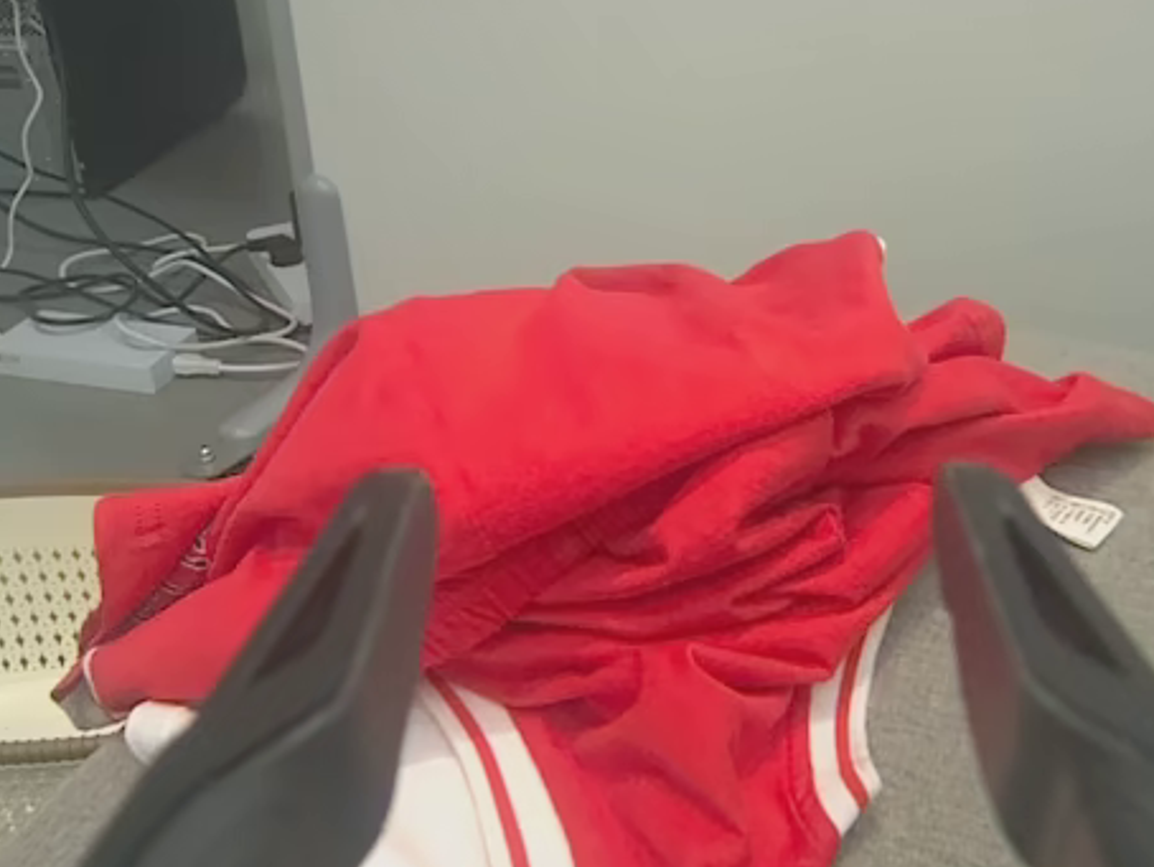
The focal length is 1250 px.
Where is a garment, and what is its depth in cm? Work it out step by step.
Location: (674, 428)
Opposite edges: (337, 336), (862, 730)
Apparent size = √((862 − 337)² + (730 − 336)²) = 656 px
Real size ≈ 16.8 cm
Distance from the camera = focal length × real size / apparent size = 1250 × 16.8 / 656 = 32.0 cm
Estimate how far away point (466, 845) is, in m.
0.28
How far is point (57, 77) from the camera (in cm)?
157.1
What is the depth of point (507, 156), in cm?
96.9
